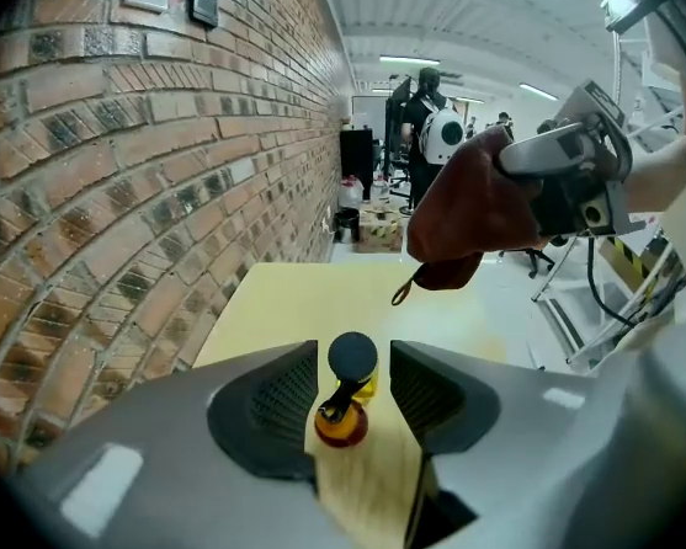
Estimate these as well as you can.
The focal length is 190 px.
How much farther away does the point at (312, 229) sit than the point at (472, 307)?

30.1 inches

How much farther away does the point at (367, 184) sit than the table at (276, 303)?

71.8 inches

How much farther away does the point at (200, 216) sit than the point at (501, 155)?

9.1 inches

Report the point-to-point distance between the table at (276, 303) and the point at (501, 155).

17.9 inches

